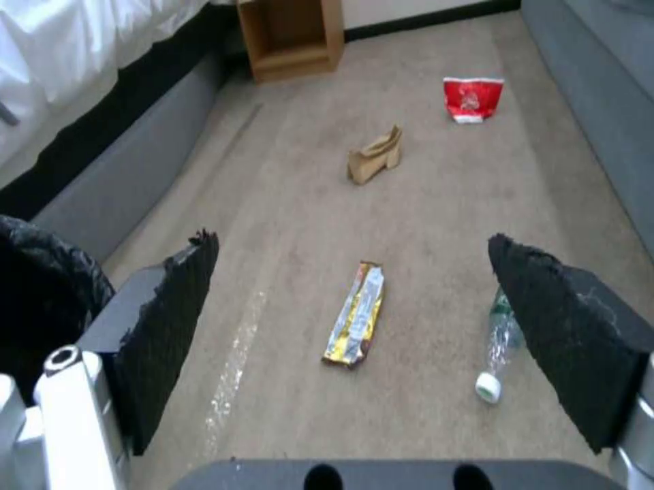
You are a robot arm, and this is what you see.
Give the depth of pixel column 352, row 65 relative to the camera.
149 cm.
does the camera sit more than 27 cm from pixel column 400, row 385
Yes.
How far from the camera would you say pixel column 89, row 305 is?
39 cm.
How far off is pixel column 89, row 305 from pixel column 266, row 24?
156 cm.
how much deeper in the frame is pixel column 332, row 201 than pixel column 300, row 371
30 cm.
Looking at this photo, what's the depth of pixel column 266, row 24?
167 cm.
